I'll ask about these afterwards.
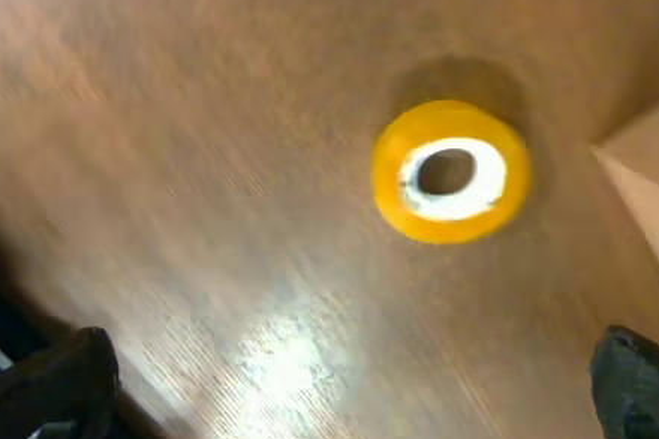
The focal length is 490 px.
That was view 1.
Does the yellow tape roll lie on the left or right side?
right
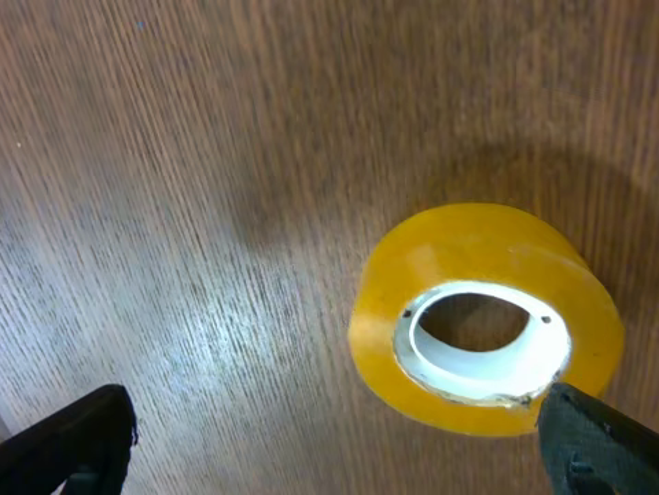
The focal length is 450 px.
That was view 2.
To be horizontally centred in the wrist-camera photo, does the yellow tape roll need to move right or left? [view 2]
left
